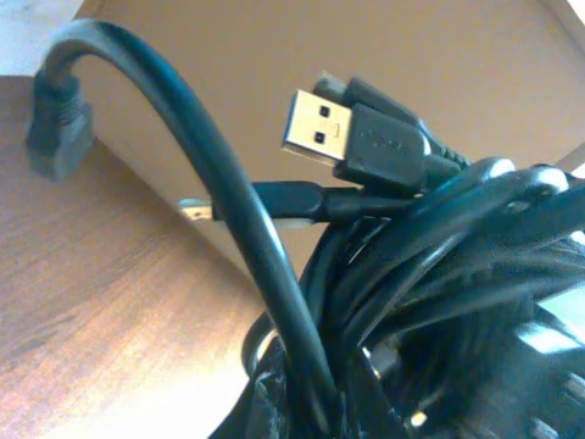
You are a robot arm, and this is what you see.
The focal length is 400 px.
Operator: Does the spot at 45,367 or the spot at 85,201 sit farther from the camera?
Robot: the spot at 85,201
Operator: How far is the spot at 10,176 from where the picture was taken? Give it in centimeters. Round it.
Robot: about 63 centimeters
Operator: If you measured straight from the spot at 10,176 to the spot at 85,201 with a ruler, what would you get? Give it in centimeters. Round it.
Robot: about 11 centimeters
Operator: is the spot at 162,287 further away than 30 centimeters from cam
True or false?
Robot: true
